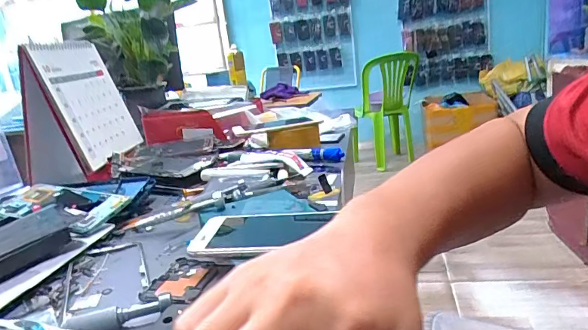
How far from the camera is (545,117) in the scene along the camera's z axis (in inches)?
13.58

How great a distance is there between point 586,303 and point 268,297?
1.55 meters

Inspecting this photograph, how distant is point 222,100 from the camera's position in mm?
979

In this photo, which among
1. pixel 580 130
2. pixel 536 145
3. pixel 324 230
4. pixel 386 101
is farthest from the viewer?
pixel 386 101

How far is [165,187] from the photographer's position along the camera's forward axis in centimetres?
60.7

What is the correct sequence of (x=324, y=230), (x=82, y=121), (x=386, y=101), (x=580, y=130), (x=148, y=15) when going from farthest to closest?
(x=386, y=101), (x=148, y=15), (x=82, y=121), (x=580, y=130), (x=324, y=230)

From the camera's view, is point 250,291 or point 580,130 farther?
point 580,130

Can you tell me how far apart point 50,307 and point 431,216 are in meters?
0.30

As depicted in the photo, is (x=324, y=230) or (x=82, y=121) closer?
(x=324, y=230)

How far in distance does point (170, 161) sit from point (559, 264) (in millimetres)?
1480

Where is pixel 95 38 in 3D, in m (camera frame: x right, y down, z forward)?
(-0.441, -0.283, 0.953)

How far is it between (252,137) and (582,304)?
4.054 ft

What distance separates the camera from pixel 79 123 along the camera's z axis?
0.68 meters

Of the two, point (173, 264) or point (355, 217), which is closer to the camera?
point (355, 217)

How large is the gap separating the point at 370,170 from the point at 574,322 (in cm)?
171.4

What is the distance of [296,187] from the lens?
1.752 feet

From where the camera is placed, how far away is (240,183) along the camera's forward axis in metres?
0.54

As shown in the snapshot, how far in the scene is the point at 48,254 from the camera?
413mm

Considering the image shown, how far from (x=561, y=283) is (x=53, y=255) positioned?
1.60m

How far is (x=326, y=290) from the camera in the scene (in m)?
0.18

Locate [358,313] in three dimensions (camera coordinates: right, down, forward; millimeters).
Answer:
(27, 61, 177)

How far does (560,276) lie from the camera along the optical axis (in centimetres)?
151.2

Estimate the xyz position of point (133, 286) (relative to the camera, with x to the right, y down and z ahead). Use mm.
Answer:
(-137, 104, 366)
